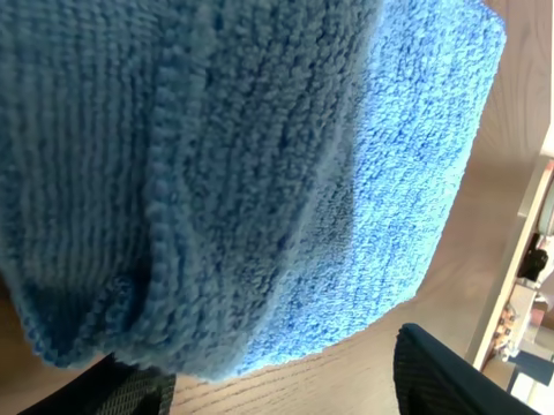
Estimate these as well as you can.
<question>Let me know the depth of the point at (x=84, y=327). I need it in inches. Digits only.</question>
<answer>2.5</answer>
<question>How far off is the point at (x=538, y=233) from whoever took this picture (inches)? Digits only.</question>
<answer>41.2</answer>
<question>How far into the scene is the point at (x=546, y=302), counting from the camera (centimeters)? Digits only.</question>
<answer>136.7</answer>
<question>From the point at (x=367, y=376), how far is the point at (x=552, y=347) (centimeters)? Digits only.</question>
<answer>144.9</answer>
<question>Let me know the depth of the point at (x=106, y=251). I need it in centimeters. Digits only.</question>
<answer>6.2</answer>
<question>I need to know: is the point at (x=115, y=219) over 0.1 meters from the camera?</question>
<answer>no</answer>
